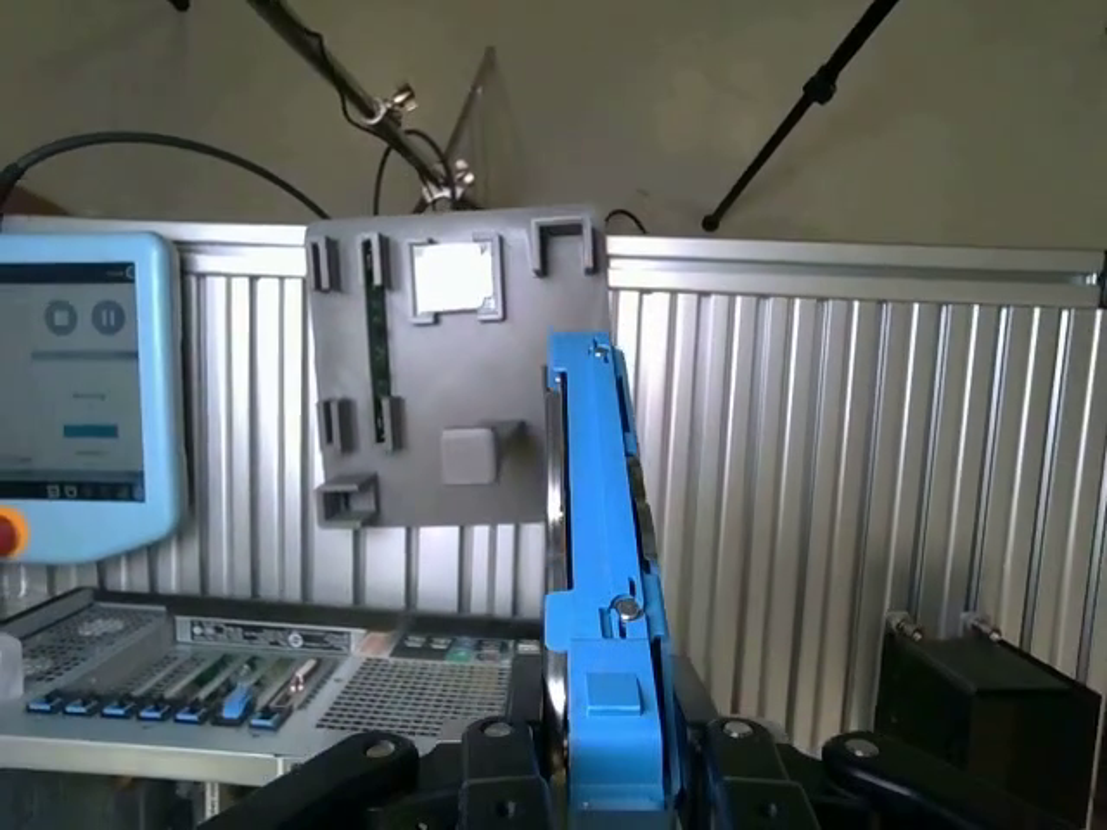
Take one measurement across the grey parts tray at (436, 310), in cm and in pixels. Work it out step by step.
True size ≈ 21.5 cm
Edge pixels: (455, 213), (467, 522)
Size in the image = √((467 - 455)² + (522 - 213)²) = 309 px
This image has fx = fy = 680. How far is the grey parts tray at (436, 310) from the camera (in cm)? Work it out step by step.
Distance = focal length · true size / size in the image = 680 · 21.5 / 309 = 47.3 cm
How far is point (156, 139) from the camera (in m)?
0.538
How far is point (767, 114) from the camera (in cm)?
124.5
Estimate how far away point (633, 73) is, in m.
1.249
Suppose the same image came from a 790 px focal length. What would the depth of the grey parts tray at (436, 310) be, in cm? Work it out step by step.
Distance = focal length · true size / size in the image = 790 · 21.5 / 309 = 55.0 cm
